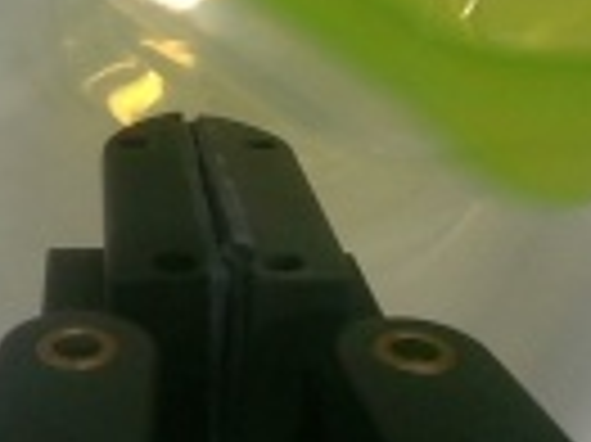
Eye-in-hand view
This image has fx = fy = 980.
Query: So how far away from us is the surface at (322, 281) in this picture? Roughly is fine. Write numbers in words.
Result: Nine centimetres
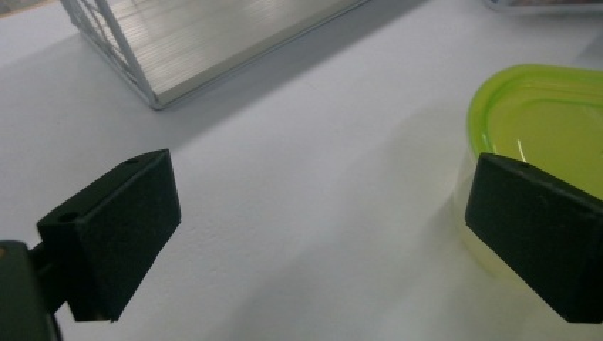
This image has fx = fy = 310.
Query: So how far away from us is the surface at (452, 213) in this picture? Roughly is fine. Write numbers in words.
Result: Seventeen centimetres
